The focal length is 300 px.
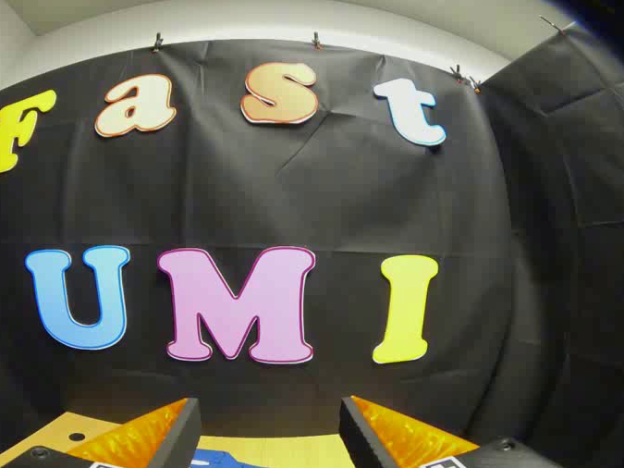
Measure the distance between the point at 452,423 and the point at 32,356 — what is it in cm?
136.5

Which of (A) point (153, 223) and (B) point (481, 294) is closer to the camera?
(A) point (153, 223)

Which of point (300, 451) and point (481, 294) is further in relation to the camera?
point (481, 294)

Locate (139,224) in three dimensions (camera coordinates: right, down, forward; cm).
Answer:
(-38.0, -3.5, 57.7)

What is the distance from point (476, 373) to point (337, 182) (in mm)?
740

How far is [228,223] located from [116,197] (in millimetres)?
279

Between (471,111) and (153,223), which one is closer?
(153,223)

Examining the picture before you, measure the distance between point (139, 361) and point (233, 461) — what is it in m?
0.38

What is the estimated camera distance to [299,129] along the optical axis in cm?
63.4

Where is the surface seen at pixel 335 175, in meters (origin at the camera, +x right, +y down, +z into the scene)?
(0.054, -0.148, 0.643)

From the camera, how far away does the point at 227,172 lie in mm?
602

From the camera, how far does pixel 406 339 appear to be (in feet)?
2.17

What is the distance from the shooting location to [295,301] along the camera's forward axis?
2.031ft

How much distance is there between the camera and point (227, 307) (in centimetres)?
59.8

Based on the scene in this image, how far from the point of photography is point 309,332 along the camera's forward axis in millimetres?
627

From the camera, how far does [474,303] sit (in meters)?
0.70

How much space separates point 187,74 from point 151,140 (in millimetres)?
225

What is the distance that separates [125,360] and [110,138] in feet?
2.10

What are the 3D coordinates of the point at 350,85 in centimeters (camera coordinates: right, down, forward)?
(11.5, -43.1, 66.5)

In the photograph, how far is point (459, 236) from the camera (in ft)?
2.27

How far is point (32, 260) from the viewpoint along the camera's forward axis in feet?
1.66
